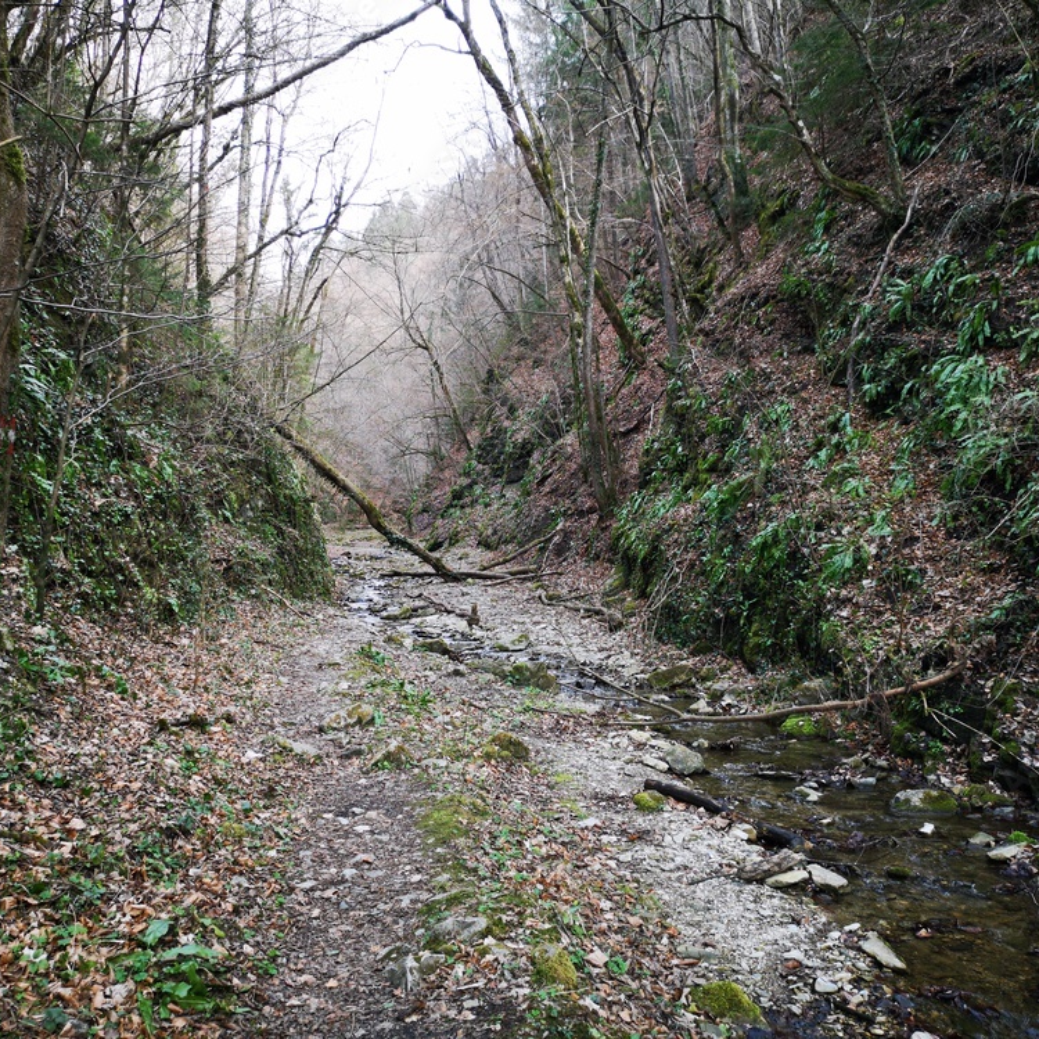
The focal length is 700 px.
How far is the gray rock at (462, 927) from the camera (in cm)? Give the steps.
Edges: (430, 929), (487, 928)
Real span ≈ 32.8 cm
Span in pixels = √((487 - 430)² + (929 - 928)²) = 57 px
Distance from the camera = focal length × real span / span in pixels = 700 × 32.8 / 57 = 402.8 cm
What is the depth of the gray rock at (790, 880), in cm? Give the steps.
Edges: (765, 884), (810, 874)
Real span ≈ 34.5 cm
Span in pixels = √((810 - 765)² + (884 - 874)²) = 46 px
Distance from the camera = focal length × real span / span in pixels = 700 × 34.5 / 46 = 525.0 cm
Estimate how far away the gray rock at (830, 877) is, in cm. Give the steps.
Edges: (807, 866), (847, 885)
Real span ≈ 33.7 cm
Span in pixels = √((847 - 807)² + (885 - 866)²) = 44 px
Distance from the camera = focal length × real span / span in pixels = 700 × 33.7 / 44 = 536.1 cm
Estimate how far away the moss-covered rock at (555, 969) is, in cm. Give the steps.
Edges: (552, 944), (552, 984)
Real span ≈ 21.6 cm
Span in pixels = 984 - 944 = 40 px
Distance from the camera = focal length × real span / span in pixels = 700 × 21.6 / 40 = 378.0 cm
